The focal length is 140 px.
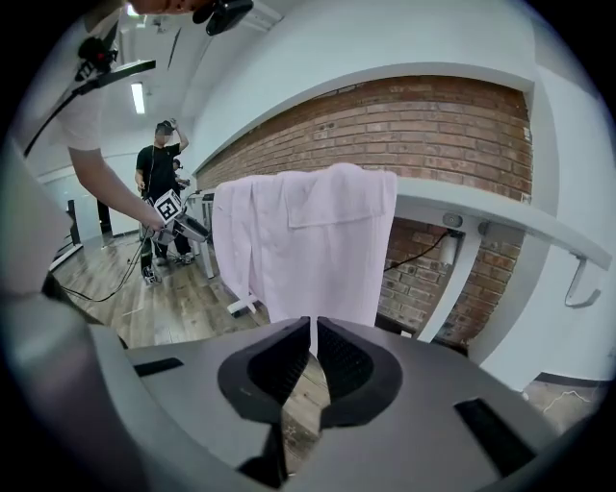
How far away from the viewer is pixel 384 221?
0.132m

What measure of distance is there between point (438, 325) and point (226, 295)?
126.4 cm

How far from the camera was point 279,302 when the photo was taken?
282 mm

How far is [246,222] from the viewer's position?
0.310 m

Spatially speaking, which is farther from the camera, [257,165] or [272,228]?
[257,165]

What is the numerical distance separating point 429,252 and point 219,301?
1348 millimetres

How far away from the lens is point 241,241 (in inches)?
13.30

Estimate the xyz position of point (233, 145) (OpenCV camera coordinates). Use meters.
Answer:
(-1.019, -1.342, 1.521)

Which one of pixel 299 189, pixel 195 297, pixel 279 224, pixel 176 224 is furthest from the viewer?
pixel 195 297

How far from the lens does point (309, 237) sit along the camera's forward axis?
7.52 inches

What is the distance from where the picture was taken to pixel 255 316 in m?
0.865

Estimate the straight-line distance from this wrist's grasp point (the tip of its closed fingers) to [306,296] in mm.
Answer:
120

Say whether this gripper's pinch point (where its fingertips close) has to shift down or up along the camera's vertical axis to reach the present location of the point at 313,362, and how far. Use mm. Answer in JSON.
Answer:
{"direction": "down", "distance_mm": 504}

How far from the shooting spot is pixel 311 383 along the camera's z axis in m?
0.506

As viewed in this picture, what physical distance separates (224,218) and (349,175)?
369 millimetres

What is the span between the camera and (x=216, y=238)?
44.5 centimetres

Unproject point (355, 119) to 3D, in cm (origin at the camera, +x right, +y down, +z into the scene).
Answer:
(24.1, -71.7, 63.2)

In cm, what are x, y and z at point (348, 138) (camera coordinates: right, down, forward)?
(20.6, -61.8, 69.0)

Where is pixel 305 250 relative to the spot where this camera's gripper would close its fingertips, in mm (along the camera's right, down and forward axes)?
(-2, -51, 94)

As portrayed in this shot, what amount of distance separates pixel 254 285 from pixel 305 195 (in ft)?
0.943

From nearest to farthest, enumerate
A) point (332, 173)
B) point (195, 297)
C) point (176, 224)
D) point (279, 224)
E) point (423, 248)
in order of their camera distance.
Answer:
1. point (332, 173)
2. point (279, 224)
3. point (176, 224)
4. point (423, 248)
5. point (195, 297)

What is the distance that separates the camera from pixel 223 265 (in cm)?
45.7

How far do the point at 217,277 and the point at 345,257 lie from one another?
1.439 meters

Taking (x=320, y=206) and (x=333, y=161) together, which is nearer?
(x=320, y=206)

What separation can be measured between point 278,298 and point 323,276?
137 millimetres

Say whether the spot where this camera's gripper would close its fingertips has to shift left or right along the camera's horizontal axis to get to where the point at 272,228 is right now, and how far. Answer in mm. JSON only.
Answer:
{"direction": "left", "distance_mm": 60}

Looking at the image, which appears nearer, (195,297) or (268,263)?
(268,263)
